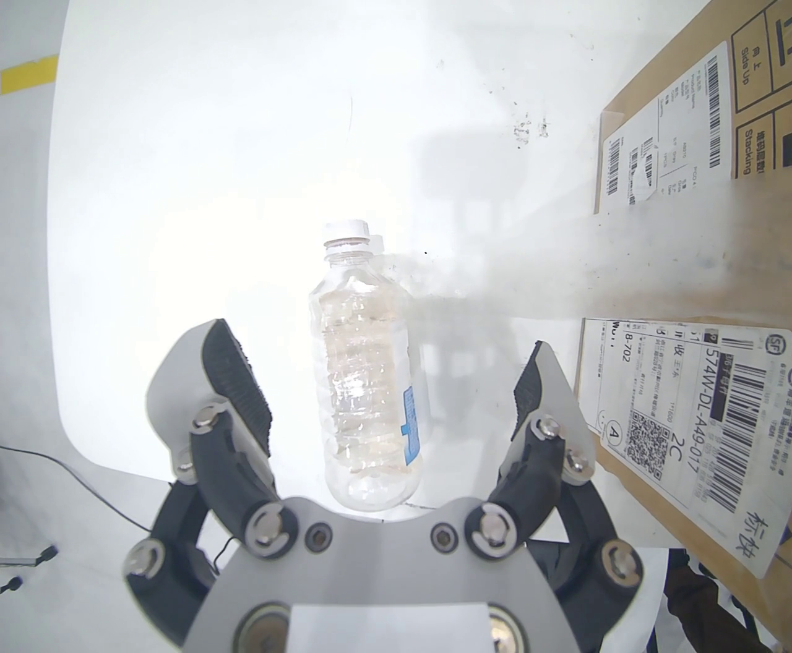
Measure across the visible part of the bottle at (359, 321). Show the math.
Actual size ~ 17.8 cm
Edges: (351, 220), (376, 510)
Size in the image = sqrt((376 - 351)**2 + (510 - 220)**2) = 291 px
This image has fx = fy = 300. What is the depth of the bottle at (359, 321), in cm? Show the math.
Distance from the camera = focal length * actual size / size in the image = 300 * 17.8 / 291 = 18.4 cm
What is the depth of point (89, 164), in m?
0.235
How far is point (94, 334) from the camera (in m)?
0.258
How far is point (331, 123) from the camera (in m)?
0.212
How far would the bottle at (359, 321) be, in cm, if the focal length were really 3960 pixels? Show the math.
Distance from the camera = focal length * actual size / size in the image = 3960 * 17.8 / 291 = 242.2 cm
